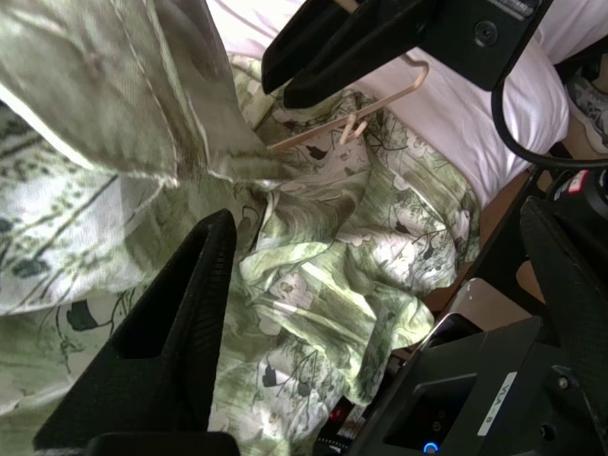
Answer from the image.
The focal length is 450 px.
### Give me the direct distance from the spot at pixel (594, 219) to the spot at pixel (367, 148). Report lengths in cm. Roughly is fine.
26 centimetres

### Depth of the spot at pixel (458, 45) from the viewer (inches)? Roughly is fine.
7 inches

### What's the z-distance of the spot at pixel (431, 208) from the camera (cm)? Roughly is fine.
50 centimetres

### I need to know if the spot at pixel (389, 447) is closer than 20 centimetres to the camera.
no

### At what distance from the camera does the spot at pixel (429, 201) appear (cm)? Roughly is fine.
50 centimetres

